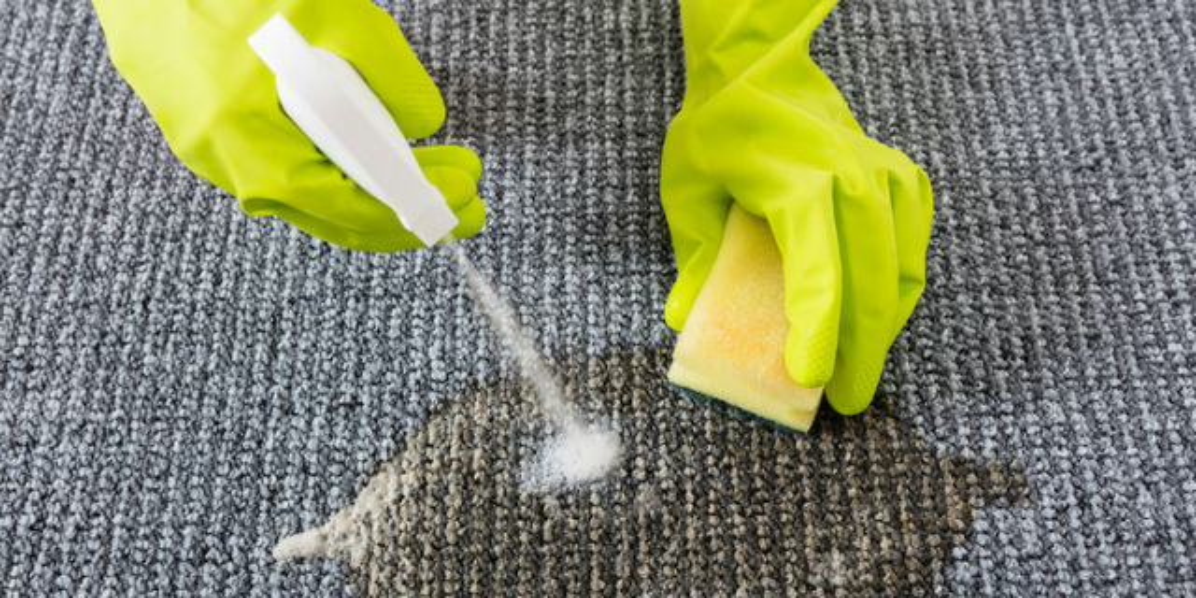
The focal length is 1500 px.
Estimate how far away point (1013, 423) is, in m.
0.647
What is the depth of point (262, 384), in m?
0.665
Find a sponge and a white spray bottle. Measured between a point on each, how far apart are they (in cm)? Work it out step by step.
Sponge: pixel (744, 331), depth ≈ 62.9 cm
White spray bottle: pixel (352, 128), depth ≈ 54.6 cm
Gap in the image plane ≈ 16.9 cm
Depth gap = 62.9 - 54.6 = 8.3 cm
Total distance = √(gap in the image plane² + depth gap²) = √(16.9² + 8.3²) = 18.8 cm
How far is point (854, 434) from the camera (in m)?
0.647
